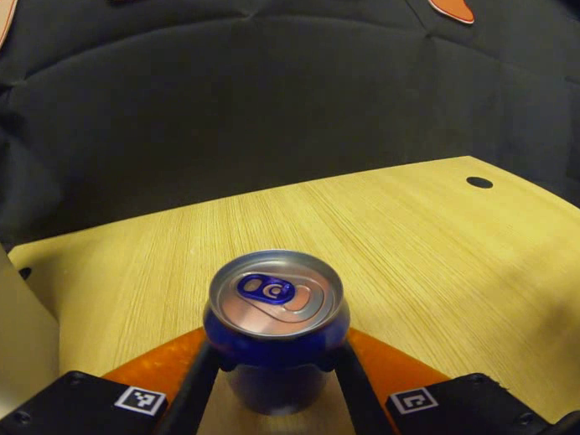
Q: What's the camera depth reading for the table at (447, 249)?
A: Approximately 29.2 cm.
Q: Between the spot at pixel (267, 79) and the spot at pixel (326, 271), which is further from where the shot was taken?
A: The spot at pixel (267, 79).
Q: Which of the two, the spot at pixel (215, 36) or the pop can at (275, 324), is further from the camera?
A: The spot at pixel (215, 36).
